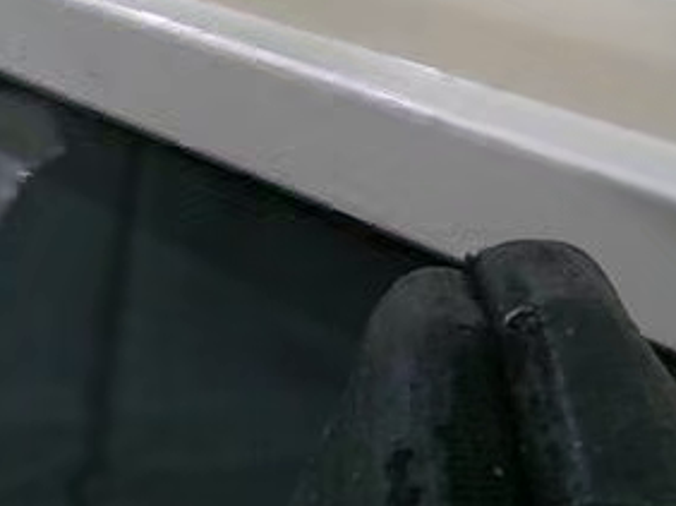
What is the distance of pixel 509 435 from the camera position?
6.9 cm

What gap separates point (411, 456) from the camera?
64 mm

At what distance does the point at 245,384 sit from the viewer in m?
0.18

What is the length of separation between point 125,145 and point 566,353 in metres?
0.18

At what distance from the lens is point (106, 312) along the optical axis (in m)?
0.20

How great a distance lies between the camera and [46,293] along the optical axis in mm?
208

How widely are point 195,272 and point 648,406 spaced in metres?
0.14

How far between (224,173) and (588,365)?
15.5 centimetres

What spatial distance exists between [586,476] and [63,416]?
14.0 centimetres

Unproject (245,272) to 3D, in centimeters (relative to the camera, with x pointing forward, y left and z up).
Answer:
(19.7, 1.8, -0.3)

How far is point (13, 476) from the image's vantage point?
0.18m

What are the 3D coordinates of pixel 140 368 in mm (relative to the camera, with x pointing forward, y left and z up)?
(190, 37, -21)

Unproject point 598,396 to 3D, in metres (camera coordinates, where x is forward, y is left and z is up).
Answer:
(0.067, -0.018, -0.010)

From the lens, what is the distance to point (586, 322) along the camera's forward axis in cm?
7.4

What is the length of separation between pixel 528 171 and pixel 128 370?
90mm

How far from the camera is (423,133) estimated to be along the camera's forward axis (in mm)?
151

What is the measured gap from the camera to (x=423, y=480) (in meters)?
0.06
